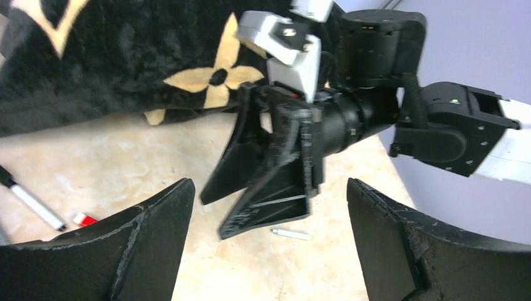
How far left or right should I steer the arm to line up with the white pen located at [305, 236] (meters)?
0.062 right
What is the depth gap between the gripper fingertips and the white pen located at [305, 236], along the approach direction only (meters)? Leave out the unit.
0.110
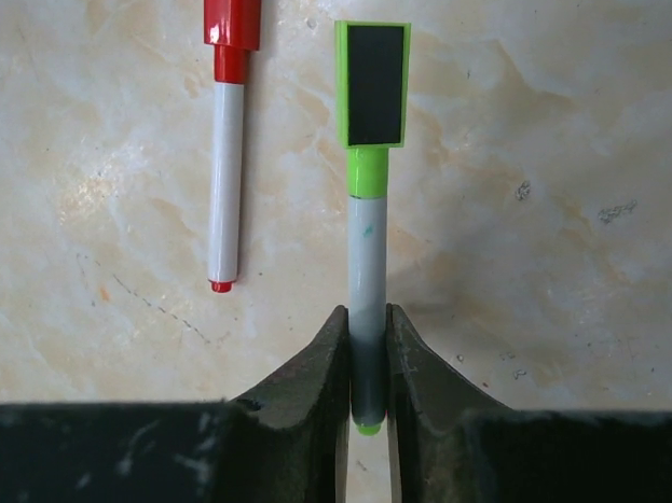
How far left or right should I steer the arm to line up with the green-ended marker located at [371, 42] (meters)?
0.002 right
What is the depth gap between the gripper fingertips and the red-ended pen located at [222, 33], along the approach direction only (meters)? Leave out the unit.
0.057
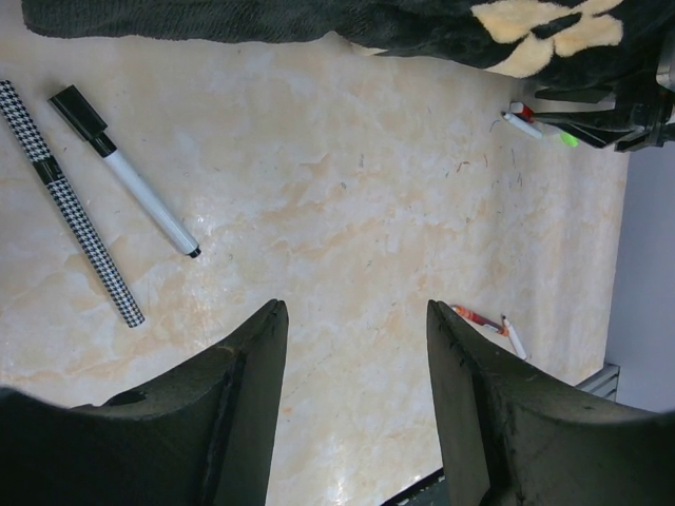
How far left or right should I steer the arm to line up with the black-ended white pen located at [71, 104] (meters)?
0.131 left
What is the depth gap between the gripper fingertips and the black-ended white pen located at [71, 104], along the approach direction only (meters)? Leave out the unit.
0.103
